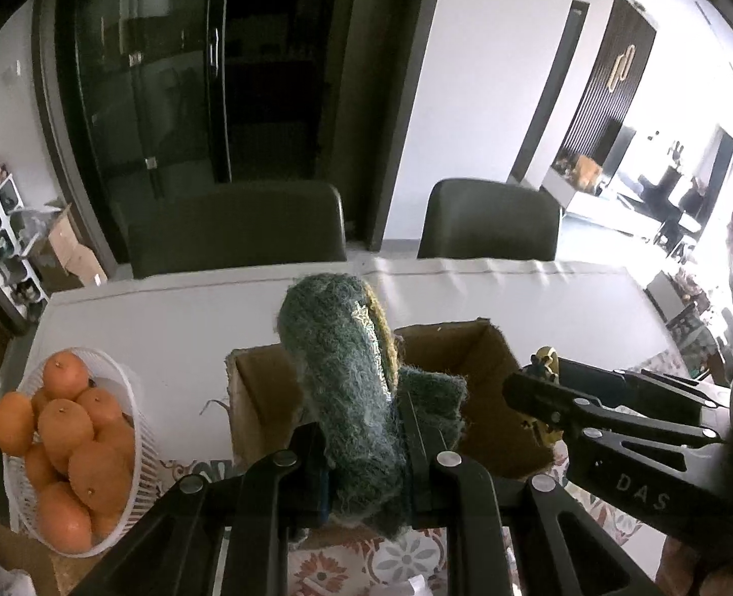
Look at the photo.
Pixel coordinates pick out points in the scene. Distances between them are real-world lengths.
spatial distance point (x=516, y=293) to point (x=573, y=108) - 2509 mm.
point (x=267, y=304) depth from viewpoint - 439 mm.
depth of point (x=573, y=108) - 1810 mm.
distance camera to point (x=196, y=438) - 298 mm.
